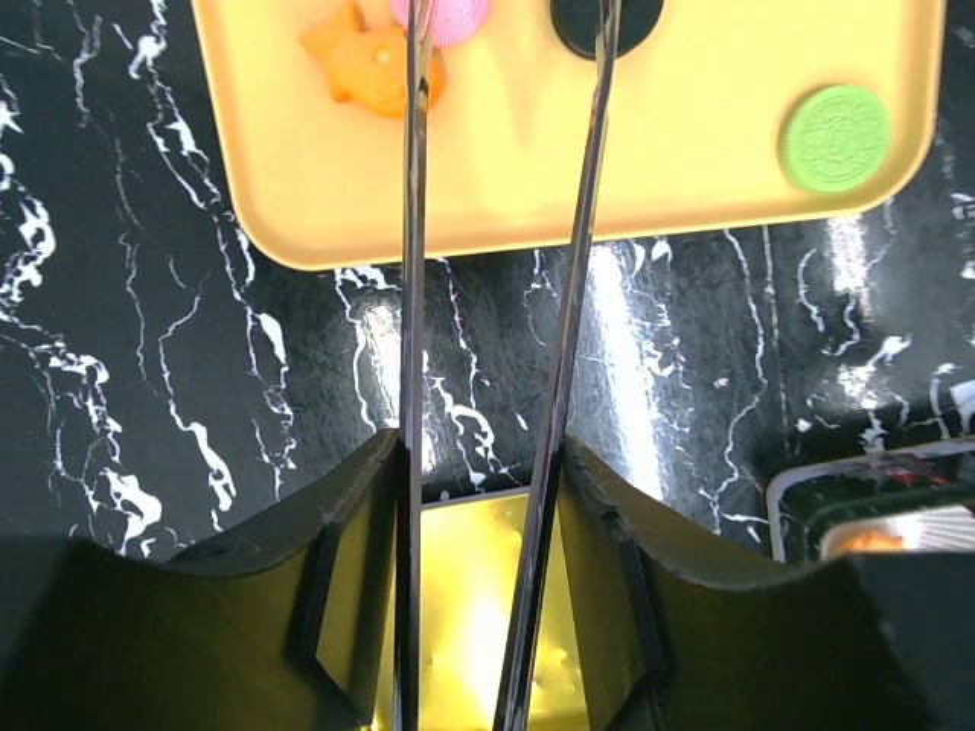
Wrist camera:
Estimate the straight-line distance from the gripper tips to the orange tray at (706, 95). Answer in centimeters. 20.5
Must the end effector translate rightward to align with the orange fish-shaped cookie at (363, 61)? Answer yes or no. No.
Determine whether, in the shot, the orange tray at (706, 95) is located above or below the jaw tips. Above.
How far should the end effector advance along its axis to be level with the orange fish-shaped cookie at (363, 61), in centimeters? 17.8
